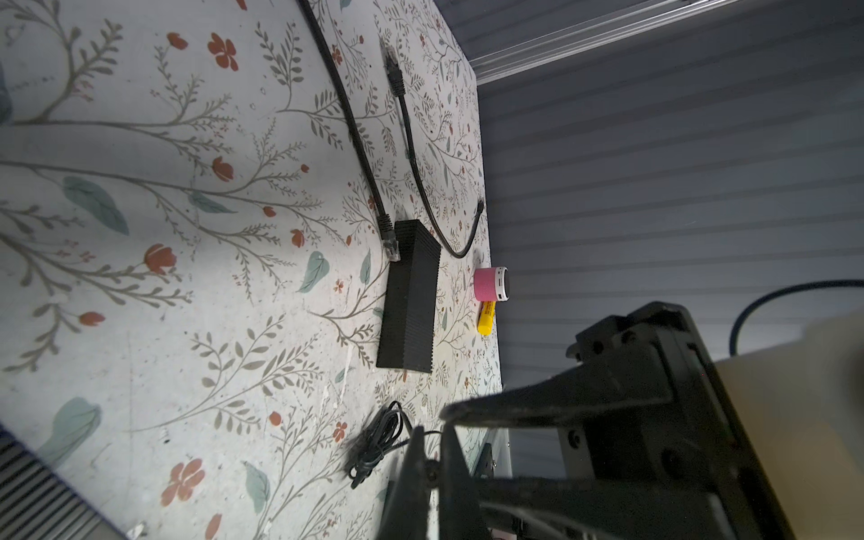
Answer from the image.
Input: my fingertips and the black block: how far apart (millimeters)?
Output: 206
